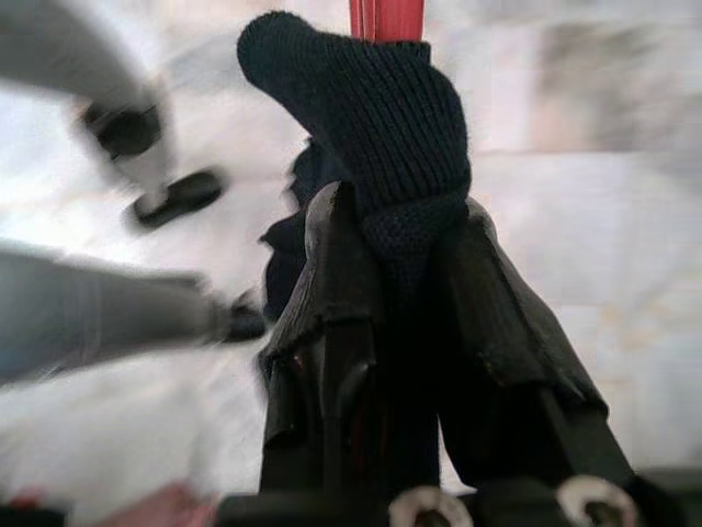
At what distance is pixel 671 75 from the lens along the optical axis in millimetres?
983

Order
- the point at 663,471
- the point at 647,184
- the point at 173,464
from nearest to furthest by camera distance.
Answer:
the point at 663,471 → the point at 173,464 → the point at 647,184

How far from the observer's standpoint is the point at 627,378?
856 millimetres

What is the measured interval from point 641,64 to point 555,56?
0.195 meters

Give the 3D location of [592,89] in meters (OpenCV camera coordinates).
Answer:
(0.533, -0.365, 0.965)

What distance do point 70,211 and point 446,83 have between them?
0.932 meters

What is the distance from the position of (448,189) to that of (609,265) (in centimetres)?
97.3

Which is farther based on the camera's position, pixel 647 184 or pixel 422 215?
pixel 647 184

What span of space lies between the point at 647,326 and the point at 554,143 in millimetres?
416

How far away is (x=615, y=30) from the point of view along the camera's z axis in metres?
1.002

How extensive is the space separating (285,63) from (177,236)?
806 mm

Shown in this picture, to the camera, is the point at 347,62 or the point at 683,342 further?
the point at 683,342

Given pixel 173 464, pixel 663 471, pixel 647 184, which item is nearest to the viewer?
pixel 663 471

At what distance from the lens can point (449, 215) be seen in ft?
0.218

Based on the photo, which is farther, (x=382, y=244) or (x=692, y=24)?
(x=692, y=24)

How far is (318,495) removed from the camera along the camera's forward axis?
0.188 ft

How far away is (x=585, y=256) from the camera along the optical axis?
892 millimetres

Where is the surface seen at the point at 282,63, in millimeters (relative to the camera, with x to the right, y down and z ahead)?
(-11, -32, 72)

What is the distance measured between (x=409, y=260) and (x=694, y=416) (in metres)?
1.073

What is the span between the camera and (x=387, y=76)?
0.062 m

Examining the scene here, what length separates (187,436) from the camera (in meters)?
0.767

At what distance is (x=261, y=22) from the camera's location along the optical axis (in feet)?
0.260

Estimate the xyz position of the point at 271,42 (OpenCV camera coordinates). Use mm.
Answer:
(-13, -36, 74)
